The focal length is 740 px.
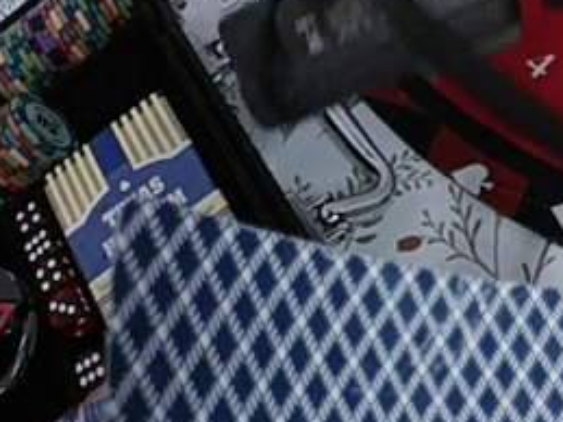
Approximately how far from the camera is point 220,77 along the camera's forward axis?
1.016 ft

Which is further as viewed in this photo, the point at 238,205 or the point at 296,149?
the point at 296,149

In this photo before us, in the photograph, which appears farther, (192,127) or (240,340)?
(192,127)

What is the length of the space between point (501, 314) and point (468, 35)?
7.2cm

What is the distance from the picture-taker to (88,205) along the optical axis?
0.301 m

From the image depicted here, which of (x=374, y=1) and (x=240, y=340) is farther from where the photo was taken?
(x=374, y=1)

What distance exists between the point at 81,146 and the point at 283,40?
23.5 cm

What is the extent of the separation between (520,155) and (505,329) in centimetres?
22.5

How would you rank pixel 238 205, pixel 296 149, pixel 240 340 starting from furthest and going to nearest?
pixel 296 149 → pixel 238 205 → pixel 240 340

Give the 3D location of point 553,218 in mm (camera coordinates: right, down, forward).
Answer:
(101, 2, 263)

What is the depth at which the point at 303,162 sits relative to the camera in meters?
0.308

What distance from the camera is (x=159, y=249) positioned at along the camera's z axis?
5.9cm

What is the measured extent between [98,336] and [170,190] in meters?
0.064

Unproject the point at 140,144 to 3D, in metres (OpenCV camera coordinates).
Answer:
(-0.058, -0.027, 0.302)

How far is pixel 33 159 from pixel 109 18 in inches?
2.86

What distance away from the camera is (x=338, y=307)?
0.062 metres

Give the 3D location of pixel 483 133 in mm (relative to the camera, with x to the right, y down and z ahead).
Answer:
(79, -31, 285)

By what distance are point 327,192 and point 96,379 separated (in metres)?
0.117

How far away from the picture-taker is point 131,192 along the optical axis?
296 millimetres

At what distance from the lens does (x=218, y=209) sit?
0.922 ft

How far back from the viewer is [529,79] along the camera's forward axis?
28.8cm

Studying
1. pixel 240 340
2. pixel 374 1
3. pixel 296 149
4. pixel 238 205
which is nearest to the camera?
pixel 240 340

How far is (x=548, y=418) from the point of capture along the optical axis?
6.5cm
